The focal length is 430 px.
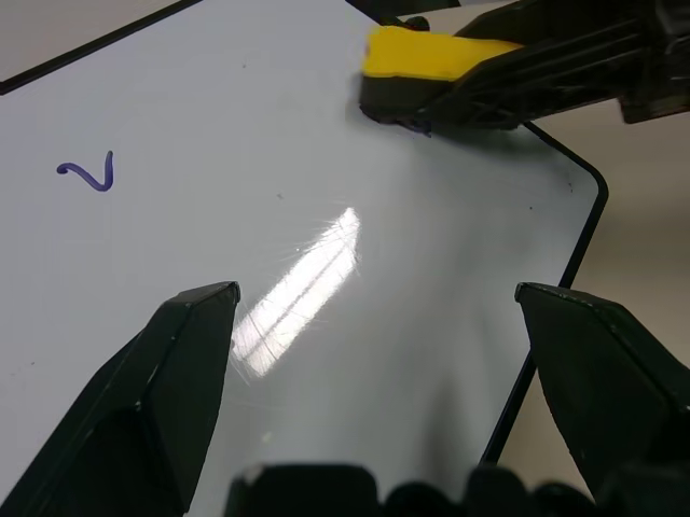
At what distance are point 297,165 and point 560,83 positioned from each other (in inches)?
3.76

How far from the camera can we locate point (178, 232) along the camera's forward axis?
0.14 m

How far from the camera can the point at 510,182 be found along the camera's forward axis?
0.18 metres

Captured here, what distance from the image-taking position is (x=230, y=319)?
0.10m

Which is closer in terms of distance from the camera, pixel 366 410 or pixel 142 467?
pixel 142 467

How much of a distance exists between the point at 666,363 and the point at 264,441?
9.3 cm

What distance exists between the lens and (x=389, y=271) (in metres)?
0.15

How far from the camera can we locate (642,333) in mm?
70

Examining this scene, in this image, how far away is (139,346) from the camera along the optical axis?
6.7 centimetres

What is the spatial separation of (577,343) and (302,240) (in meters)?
0.09

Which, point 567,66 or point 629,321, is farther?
point 567,66

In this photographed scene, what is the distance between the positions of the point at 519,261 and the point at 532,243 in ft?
0.04

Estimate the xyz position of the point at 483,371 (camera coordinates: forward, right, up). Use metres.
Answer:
(0.138, 0.045, -0.036)

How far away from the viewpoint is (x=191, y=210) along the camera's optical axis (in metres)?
0.14

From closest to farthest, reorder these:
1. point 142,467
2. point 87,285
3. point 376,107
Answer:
1. point 142,467
2. point 87,285
3. point 376,107

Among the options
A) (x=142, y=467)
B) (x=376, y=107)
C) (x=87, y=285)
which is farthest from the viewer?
(x=376, y=107)

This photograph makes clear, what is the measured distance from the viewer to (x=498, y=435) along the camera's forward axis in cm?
12.9

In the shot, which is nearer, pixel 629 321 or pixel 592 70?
pixel 629 321

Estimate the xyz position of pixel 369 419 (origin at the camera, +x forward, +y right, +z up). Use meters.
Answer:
(0.125, 0.007, -0.047)

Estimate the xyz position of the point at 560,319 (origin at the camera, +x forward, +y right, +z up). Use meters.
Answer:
(0.086, 0.044, -0.012)

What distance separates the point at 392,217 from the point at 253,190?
2.06 inches

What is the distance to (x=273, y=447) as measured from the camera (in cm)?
11.5
